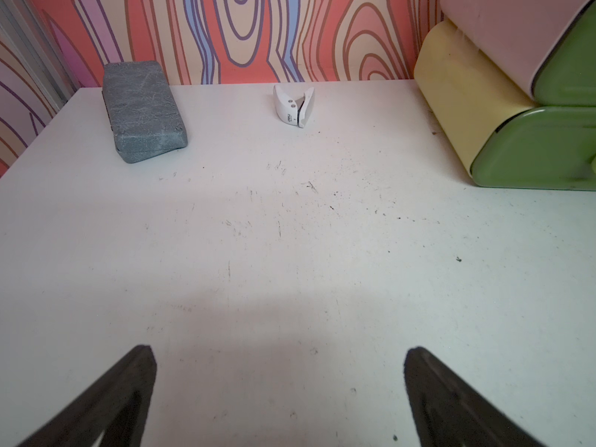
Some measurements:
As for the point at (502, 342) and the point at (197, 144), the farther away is the point at (197, 144).
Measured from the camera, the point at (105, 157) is 25.6 cm away.
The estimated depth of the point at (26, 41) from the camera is 29.8 cm.
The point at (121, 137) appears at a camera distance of 22.9 cm.
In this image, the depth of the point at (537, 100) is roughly 18.5 cm.
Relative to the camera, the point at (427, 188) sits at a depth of 24.9 cm.
